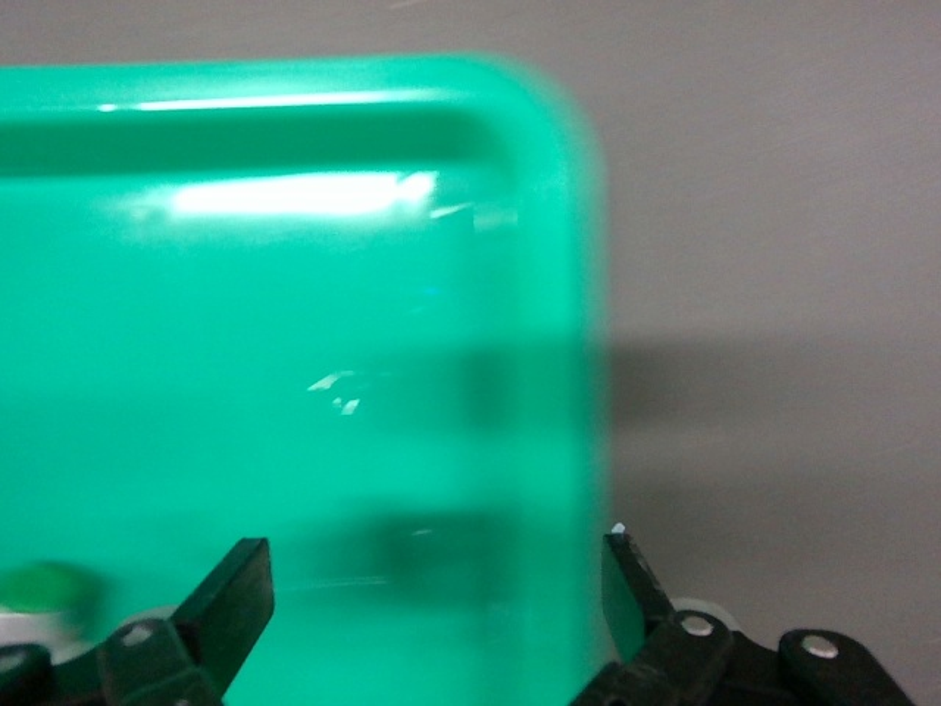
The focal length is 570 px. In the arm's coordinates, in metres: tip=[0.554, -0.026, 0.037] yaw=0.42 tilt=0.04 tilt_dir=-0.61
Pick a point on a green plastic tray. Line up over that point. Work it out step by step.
Green plastic tray: at (294, 294)
Going straight down, the gripper lands at: (444, 520)
Error right in the image ≈ -0.048 m
Error up in the image ≈ 0.081 m
Image right, in the arm's axes = (cos(yaw), sin(yaw)) = (cos(0.42), sin(0.42)) = (0.913, 0.408)
Image up, in the arm's axes = (-sin(yaw), cos(yaw)) = (-0.408, 0.913)
Move = error right · image right + error up · image up = -0.048 · (0.913, 0.408) + 0.081 · (-0.408, 0.913) = (-0.077, 0.054) m
New position = tip + move = (0.554, -0.026) + (-0.077, 0.054) = (0.477, 0.028) m
Length of the move = √((-0.077)² + 0.054²) = 0.094 m
Lined up before the move (within 0.02 m)? 0.094 ≥ 0.02, so no
